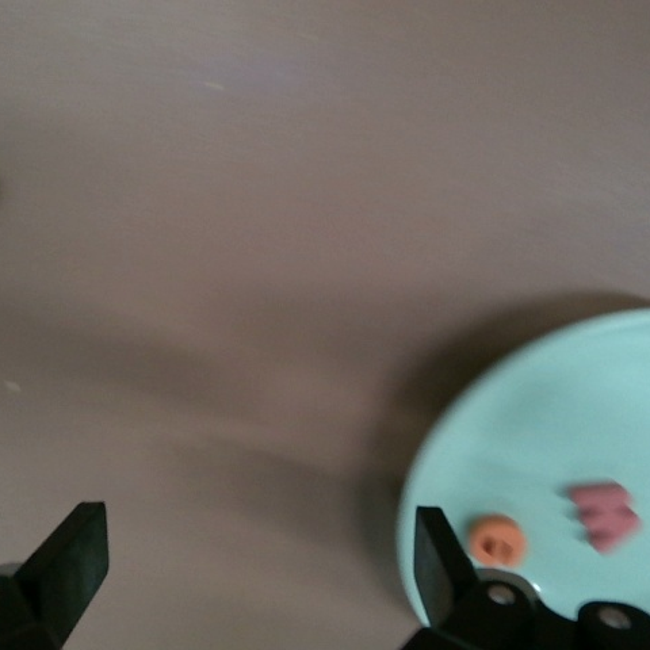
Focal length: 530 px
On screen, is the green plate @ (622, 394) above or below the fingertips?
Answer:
Above.
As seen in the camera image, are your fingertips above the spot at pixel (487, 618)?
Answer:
Yes.
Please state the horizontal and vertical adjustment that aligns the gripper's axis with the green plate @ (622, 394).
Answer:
Right 15.3 cm / up 2.2 cm.
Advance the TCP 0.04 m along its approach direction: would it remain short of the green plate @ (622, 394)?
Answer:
Yes.
